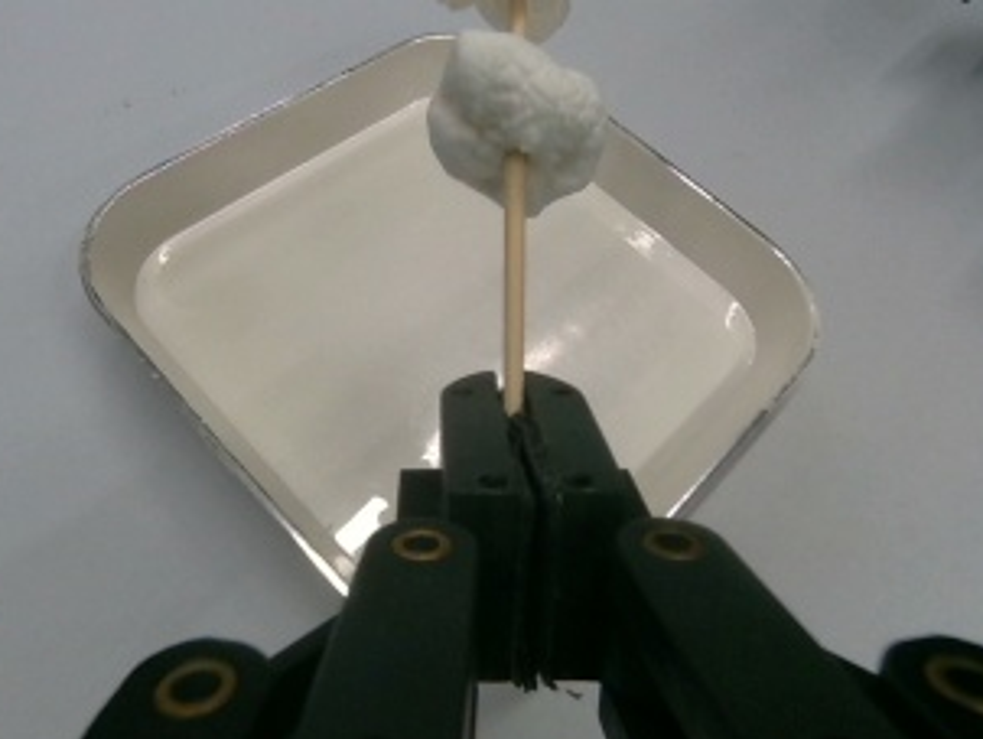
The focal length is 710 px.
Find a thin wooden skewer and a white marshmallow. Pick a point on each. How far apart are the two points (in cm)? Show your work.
Thin wooden skewer: at (515, 161), depth ≈ 11.2 cm
White marshmallow: at (515, 105), depth ≈ 10.1 cm
Gap across the image ≈ 0.5 cm
Depth gap = 11.2 - 10.1 = 1.1 cm
Straight-line distance = √(gap across the image² + depth gap²) = √(0.5² + 1.1²) = 1.2 cm
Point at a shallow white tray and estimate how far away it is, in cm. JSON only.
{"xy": [291, 255], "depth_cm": 19.4}
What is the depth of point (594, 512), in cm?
7.8
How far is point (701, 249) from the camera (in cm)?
20.9
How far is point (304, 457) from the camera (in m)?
0.168
